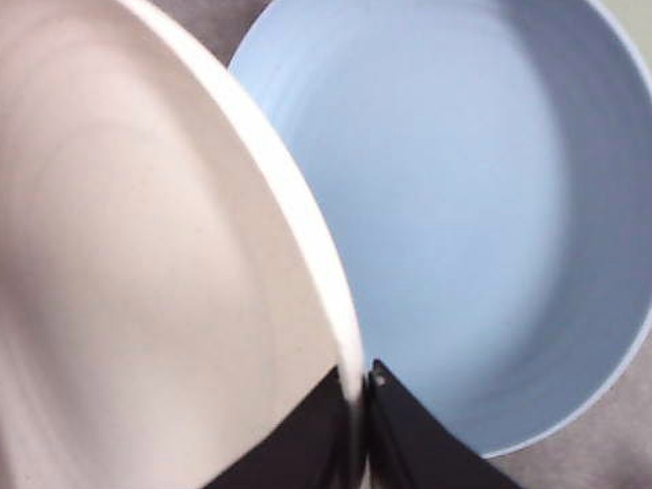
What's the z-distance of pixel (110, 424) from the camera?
19.7cm
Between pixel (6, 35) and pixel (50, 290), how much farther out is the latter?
3.5cm
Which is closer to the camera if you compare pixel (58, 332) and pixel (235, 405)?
pixel (235, 405)
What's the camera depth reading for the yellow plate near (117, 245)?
17.5cm
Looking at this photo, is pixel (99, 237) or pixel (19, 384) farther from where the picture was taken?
pixel (19, 384)
